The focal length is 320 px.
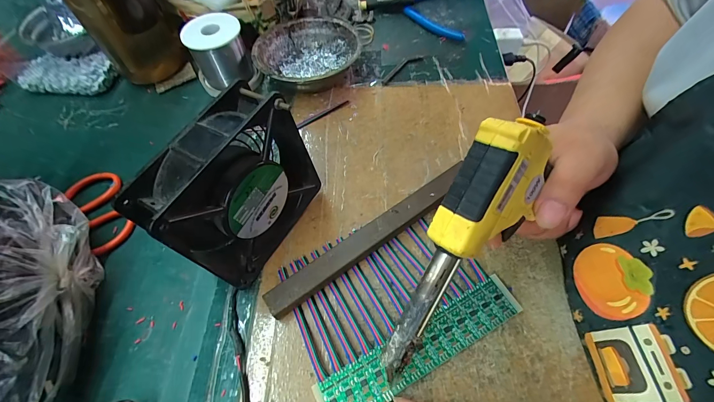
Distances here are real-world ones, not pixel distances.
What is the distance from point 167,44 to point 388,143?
1.053ft

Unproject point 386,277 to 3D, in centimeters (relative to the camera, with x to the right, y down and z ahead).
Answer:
(2.5, 6.4, 27.3)

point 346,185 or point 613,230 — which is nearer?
point 613,230

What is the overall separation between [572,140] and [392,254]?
0.16 metres

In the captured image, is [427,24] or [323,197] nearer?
[323,197]

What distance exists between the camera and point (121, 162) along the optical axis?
0.36 metres

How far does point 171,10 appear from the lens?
1.343 feet

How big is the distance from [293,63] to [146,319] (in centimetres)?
33.1

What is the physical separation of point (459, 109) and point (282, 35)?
9.56 inches

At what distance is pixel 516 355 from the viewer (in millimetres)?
239

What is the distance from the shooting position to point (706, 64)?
0.670ft

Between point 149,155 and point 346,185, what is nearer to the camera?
point 346,185

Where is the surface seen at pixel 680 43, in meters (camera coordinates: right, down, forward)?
(0.224, -0.109, 0.224)

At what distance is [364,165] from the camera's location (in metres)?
0.34

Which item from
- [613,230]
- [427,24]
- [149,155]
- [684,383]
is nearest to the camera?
[684,383]

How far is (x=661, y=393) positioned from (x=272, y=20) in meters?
0.49

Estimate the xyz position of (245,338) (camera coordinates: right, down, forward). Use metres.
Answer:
(-0.089, 0.109, 0.258)

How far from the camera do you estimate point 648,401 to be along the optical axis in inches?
7.65

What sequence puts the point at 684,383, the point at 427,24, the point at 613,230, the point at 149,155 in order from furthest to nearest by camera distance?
the point at 427,24 > the point at 149,155 > the point at 613,230 > the point at 684,383

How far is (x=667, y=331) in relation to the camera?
0.631 ft

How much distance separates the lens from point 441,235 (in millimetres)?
190

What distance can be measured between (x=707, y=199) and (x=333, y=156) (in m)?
0.28

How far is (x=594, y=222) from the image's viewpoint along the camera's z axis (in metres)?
0.23
